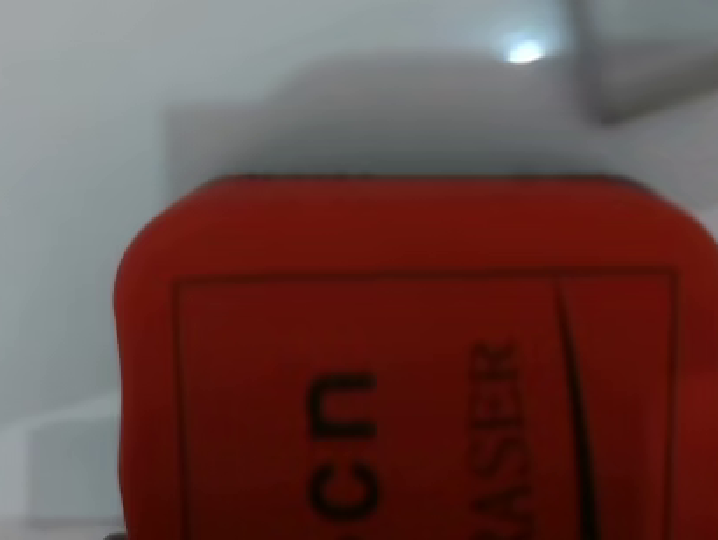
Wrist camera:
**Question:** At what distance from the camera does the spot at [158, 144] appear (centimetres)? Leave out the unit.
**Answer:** 10.9

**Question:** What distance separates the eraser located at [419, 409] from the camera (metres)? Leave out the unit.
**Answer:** 0.086

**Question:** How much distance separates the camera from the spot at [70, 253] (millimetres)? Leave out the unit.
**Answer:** 111

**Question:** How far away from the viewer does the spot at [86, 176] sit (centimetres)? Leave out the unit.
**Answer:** 11.0

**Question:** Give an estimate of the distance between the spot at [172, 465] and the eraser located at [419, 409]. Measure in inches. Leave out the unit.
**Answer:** 0.8

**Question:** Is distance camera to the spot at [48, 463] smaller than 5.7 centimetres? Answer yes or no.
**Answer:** No.

